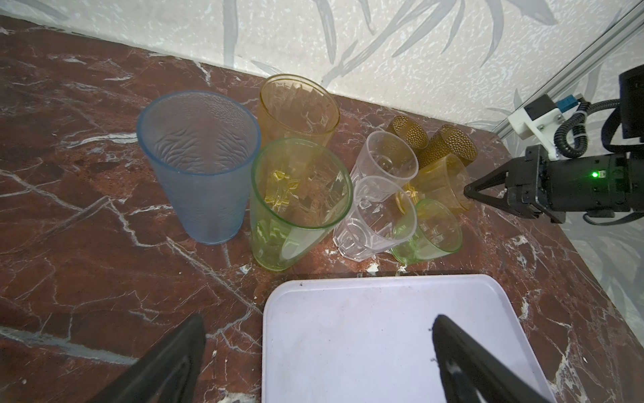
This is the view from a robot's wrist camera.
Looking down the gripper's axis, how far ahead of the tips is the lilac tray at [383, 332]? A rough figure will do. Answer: 12 centimeters
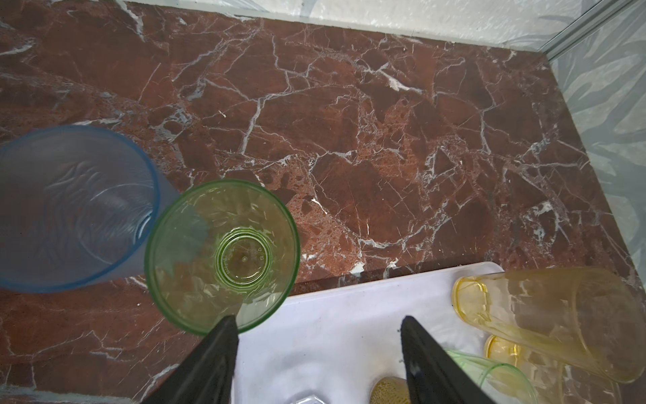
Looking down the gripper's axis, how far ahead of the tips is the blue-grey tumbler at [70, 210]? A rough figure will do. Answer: 8 centimeters
